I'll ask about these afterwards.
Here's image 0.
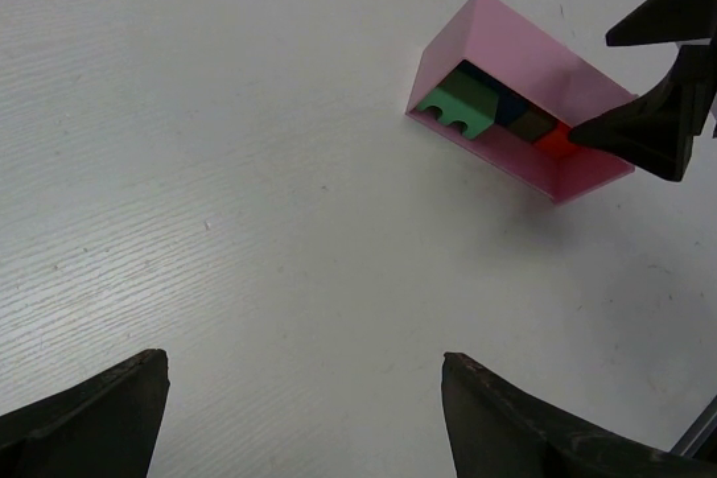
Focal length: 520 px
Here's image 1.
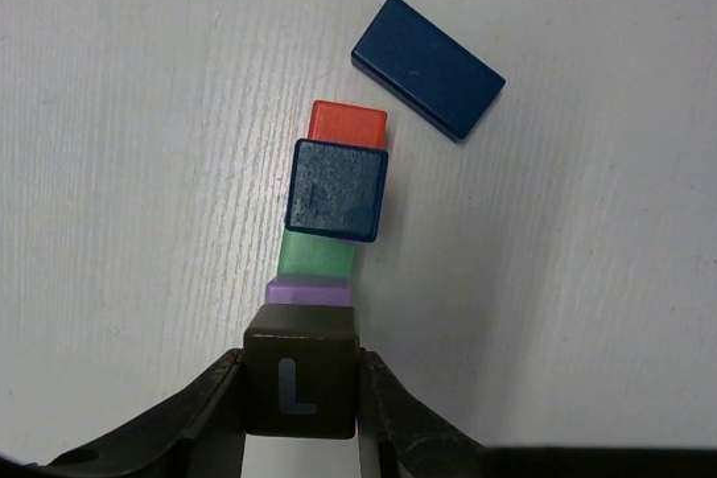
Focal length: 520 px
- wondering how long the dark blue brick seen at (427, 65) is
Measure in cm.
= 6.0
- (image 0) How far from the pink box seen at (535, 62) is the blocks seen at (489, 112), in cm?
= 4.6
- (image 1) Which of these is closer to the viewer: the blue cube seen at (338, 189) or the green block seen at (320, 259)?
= blue cube
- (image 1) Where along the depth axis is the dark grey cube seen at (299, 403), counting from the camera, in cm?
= 13.4
